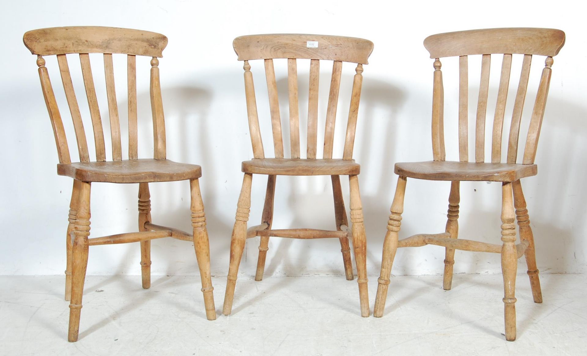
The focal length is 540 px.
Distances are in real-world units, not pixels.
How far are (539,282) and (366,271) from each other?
673 mm

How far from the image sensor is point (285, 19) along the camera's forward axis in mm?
2445

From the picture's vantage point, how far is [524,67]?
2.06 metres

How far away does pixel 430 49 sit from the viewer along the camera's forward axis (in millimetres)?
2186

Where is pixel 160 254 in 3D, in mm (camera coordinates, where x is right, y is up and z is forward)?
(-622, -360, 2537)

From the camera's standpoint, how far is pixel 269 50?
6.97 feet

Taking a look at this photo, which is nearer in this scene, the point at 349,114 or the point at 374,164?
the point at 349,114

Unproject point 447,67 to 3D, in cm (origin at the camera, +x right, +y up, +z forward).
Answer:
(71, 51, 249)

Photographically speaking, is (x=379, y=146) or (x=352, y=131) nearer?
(x=352, y=131)

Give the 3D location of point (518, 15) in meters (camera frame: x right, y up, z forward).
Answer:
(1.01, 0.73, 2.44)

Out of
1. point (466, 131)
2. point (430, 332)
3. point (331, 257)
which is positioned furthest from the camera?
point (331, 257)

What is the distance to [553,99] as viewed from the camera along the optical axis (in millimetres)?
2496

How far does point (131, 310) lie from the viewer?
6.68 feet

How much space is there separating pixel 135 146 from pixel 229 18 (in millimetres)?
742

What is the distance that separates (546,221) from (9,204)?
2513 mm

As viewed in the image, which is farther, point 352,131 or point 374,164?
point 374,164

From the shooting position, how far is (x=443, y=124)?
2453 millimetres

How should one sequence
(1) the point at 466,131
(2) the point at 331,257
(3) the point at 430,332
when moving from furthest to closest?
(2) the point at 331,257
(1) the point at 466,131
(3) the point at 430,332

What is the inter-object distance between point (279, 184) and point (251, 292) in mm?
553

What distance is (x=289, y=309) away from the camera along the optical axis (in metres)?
2.07

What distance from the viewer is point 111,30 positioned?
207 cm

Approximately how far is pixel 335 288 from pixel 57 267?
4.25 feet

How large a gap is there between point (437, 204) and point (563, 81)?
80 centimetres
